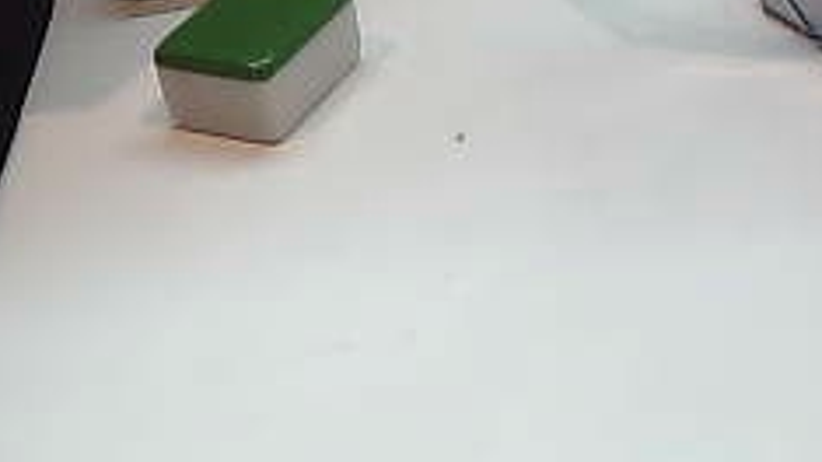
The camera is 20.0 cm above the table.
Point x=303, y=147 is 0.0 cm above the table.
